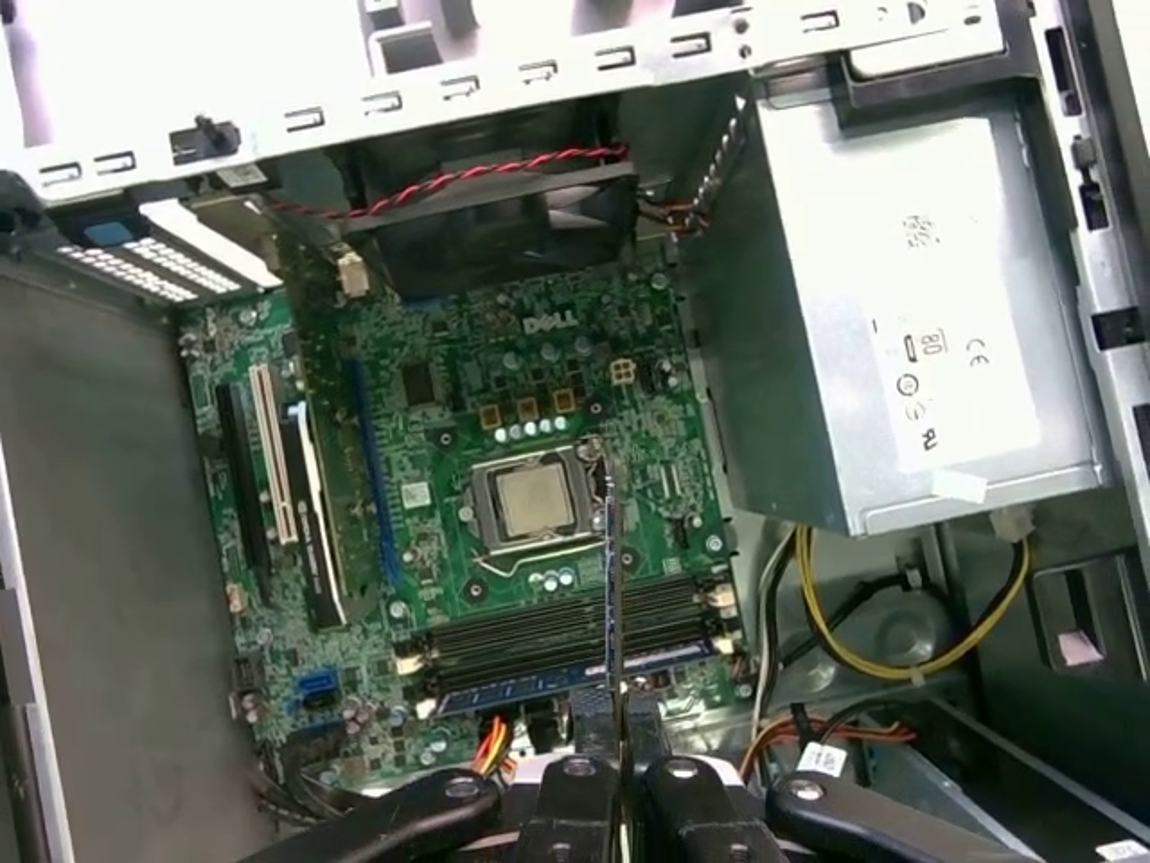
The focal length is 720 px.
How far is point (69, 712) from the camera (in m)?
0.235
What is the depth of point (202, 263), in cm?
29.9
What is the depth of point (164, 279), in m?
0.308
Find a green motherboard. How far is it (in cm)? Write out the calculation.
Position in the image: (408, 457)
Edge pixels: (217, 531), (707, 459)
Apparent span = sqrt((707 - 217)^2 + (531 - 459)^2) = 495 px
Actual span ≈ 24.2 cm
Depth = focal length * actual span / apparent span = 720 * 24.2 / 495 = 35.2 cm
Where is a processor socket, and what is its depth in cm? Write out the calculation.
Position in the image: (532, 498)
Edge pixels: (477, 511), (590, 490)
Apparent span = sqrt((590 - 477)^2 + (511 - 490)^2) = 115 px
Actual span ≈ 5.5 cm
Depth = focal length * actual span / apparent span = 720 * 5.5 / 115 = 34.4 cm
